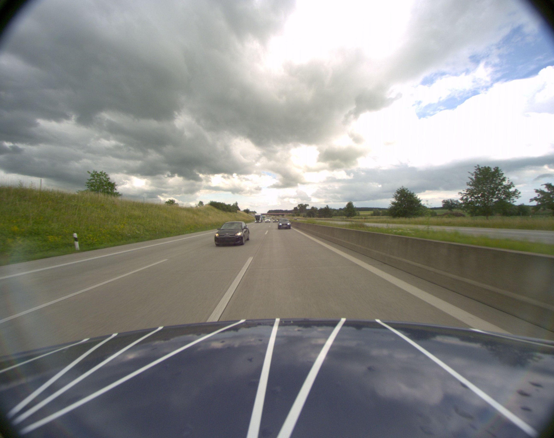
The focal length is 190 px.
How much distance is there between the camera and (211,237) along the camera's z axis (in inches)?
759

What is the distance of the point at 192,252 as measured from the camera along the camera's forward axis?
10557mm

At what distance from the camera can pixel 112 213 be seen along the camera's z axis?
2350 centimetres

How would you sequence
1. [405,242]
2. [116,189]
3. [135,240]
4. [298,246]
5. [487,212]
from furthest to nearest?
1. [116,189]
2. [487,212]
3. [135,240]
4. [298,246]
5. [405,242]

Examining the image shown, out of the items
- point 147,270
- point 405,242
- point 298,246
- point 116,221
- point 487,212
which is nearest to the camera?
point 405,242

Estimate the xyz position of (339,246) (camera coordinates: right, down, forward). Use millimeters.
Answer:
(3276, 1349, 10374)

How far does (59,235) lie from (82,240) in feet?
4.12

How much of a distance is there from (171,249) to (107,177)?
34146 millimetres

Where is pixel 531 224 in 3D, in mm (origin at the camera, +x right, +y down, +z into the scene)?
(25970, 389, 19944)

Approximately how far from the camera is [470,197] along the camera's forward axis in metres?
34.3

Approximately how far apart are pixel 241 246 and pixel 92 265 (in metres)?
6.63

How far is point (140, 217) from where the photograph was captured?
26.1m

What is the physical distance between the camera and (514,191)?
30.9 meters

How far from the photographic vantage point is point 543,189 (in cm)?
2449

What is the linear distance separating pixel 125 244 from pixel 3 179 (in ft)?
45.9

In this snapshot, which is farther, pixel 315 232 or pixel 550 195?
pixel 550 195

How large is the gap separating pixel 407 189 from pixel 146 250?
58210 millimetres

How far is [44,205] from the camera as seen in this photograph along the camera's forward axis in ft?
58.1

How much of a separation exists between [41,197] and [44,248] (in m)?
11.2

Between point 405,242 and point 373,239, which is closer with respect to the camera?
point 405,242

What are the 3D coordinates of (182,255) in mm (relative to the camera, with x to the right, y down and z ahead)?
(-4772, 1695, 9717)

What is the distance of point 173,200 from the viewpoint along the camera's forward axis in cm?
5943

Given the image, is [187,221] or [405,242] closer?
[405,242]
